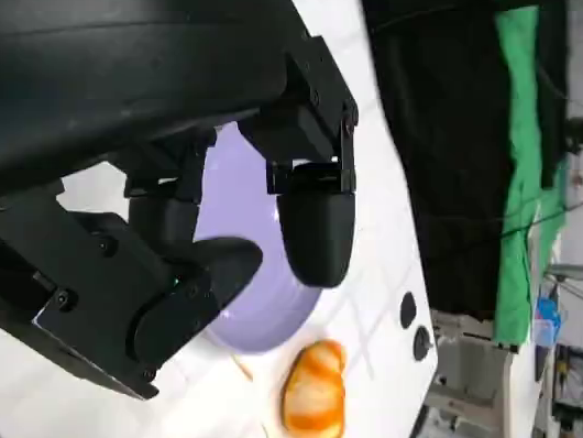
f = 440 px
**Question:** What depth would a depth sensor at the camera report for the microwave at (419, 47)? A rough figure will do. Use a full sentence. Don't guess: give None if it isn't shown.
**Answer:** None

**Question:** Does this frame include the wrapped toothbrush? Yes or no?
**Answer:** No.

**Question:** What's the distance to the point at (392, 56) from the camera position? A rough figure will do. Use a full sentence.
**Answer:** Looking through the camera, the point at (392, 56) is about 918 millimeters away.

